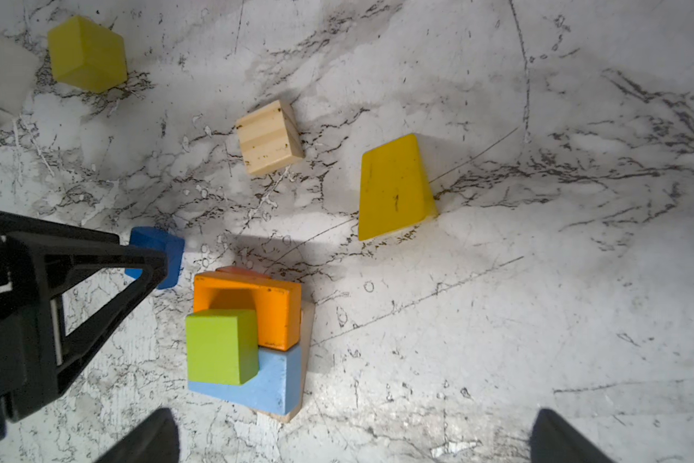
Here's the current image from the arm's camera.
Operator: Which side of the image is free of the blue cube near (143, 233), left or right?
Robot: right
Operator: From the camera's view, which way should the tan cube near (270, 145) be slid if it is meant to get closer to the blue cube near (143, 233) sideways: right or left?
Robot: left
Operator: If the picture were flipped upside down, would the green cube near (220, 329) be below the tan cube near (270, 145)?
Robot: no
